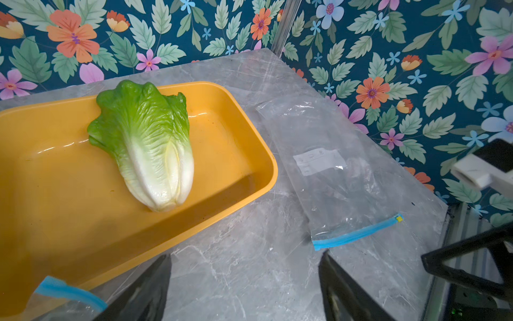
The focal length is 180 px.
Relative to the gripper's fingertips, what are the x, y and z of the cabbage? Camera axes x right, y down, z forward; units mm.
(-147, -91, 149)
